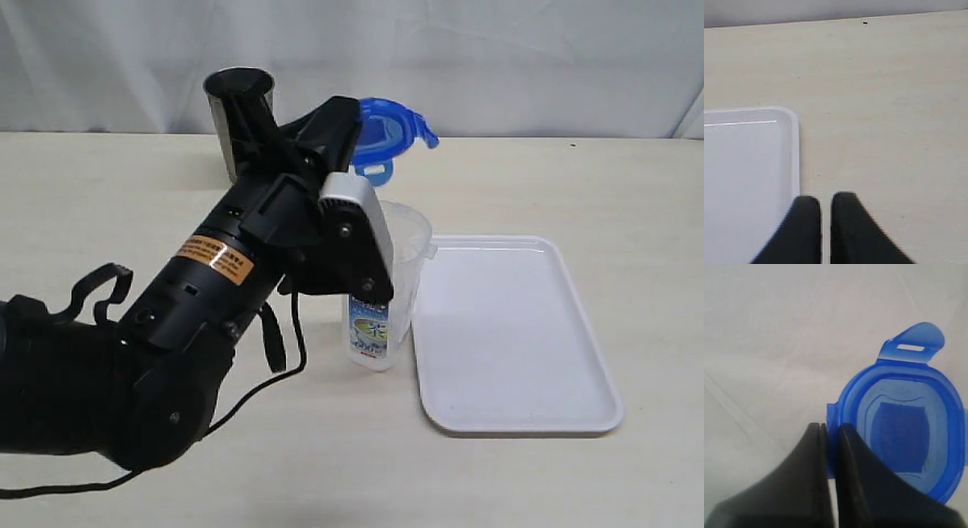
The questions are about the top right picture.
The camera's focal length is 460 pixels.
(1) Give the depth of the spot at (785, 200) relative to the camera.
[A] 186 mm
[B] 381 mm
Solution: [B]
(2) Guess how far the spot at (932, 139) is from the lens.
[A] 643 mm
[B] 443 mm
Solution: [B]
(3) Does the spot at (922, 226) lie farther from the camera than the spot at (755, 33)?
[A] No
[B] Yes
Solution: [A]
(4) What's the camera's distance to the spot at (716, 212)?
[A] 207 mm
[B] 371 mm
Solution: [B]
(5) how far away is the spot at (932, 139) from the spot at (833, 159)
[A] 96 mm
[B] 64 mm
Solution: [A]
